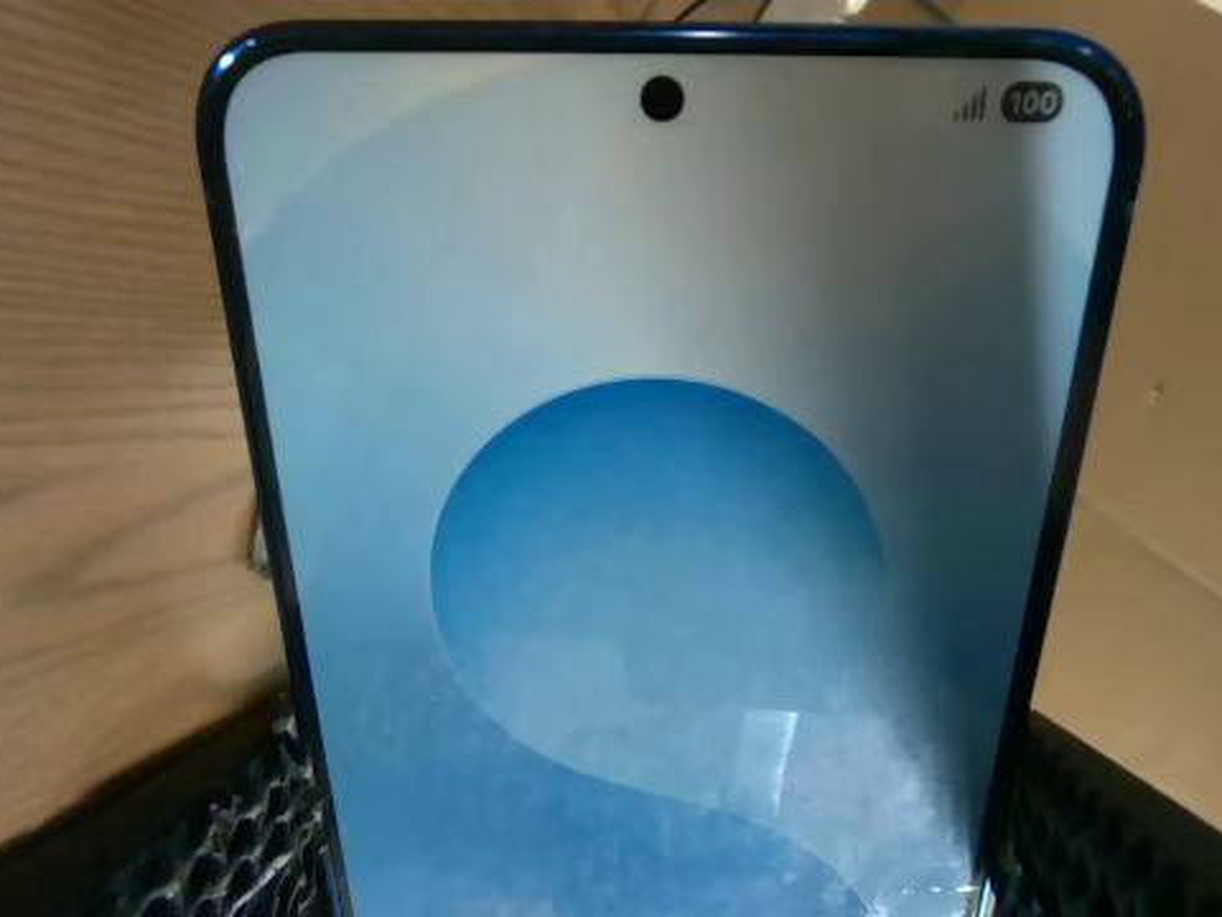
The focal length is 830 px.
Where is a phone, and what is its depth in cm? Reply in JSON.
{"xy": [668, 281], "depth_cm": 7.1}
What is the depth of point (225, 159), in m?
0.068
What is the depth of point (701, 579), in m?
0.080
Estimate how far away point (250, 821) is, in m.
0.079
